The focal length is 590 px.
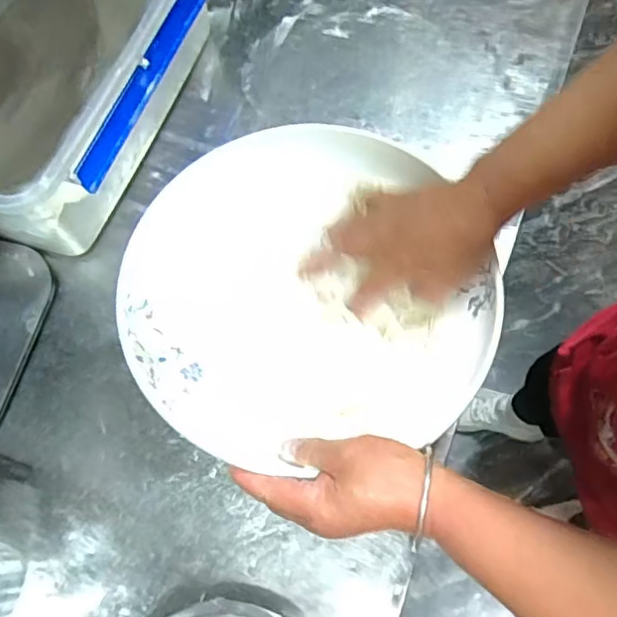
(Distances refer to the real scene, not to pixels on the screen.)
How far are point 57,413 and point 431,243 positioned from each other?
0.36m

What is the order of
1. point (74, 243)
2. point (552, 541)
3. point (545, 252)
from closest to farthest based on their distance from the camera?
point (552, 541), point (74, 243), point (545, 252)

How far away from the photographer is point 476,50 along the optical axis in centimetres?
66.0

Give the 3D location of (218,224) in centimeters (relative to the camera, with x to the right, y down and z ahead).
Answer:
(-8.0, -7.5, 52.2)

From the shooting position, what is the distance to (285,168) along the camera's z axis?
52.2 centimetres

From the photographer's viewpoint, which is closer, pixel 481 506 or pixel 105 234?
pixel 481 506

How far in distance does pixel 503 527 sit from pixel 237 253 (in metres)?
0.31

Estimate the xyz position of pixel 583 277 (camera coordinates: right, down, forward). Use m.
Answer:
(0.649, -0.074, 1.365)

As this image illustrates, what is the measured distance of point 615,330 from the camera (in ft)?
2.23

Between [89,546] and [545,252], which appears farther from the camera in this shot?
[545,252]

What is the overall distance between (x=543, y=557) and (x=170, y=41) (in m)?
0.52

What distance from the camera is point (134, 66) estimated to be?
50.6cm

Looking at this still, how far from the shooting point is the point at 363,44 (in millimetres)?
672

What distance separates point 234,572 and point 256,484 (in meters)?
0.11

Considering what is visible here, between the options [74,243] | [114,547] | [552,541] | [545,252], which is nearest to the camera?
[552,541]

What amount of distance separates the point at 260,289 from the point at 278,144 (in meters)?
0.13

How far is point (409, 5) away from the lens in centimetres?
68.8

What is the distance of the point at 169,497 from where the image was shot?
0.50 metres

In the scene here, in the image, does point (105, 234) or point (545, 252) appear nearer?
point (105, 234)

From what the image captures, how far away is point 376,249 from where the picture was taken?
1.573 feet

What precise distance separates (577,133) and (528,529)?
257 mm

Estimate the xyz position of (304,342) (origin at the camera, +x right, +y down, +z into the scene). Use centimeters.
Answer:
(-0.4, 3.1, 53.0)

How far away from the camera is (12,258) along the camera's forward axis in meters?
0.57
